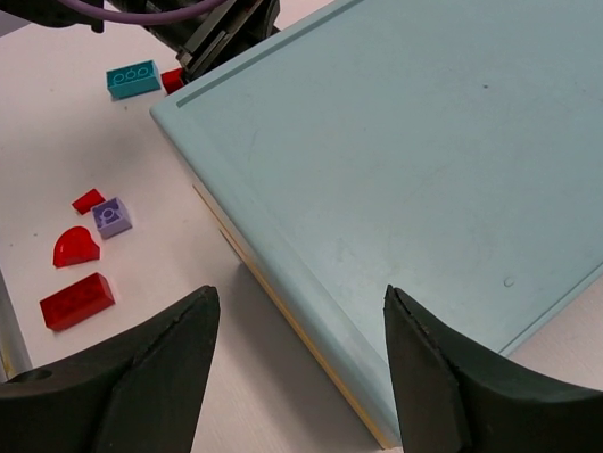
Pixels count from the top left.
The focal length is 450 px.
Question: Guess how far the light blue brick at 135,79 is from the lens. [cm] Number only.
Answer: 57.5

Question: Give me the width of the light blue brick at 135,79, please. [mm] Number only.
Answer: 36

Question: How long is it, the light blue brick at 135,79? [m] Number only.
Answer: 0.071

